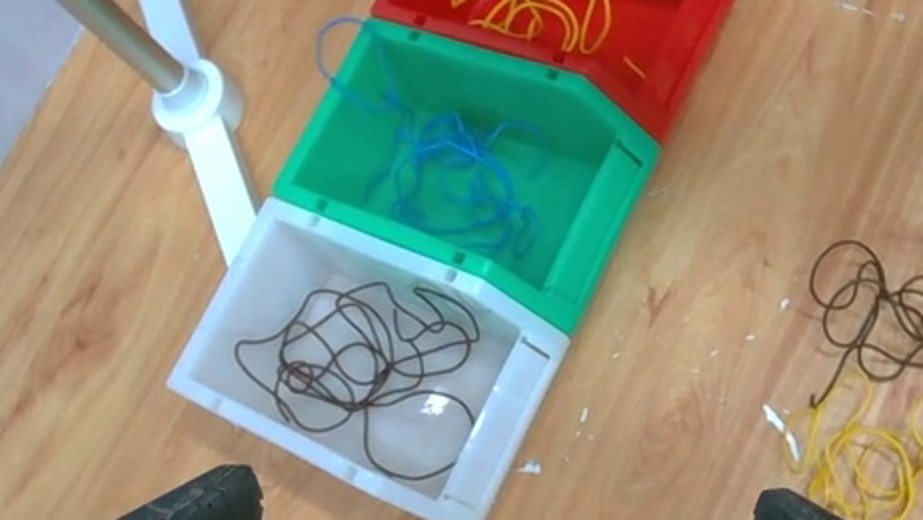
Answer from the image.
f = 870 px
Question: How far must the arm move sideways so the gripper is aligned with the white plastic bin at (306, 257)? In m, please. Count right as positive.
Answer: -0.123

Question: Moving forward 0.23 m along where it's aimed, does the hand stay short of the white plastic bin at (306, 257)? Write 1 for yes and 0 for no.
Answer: 1

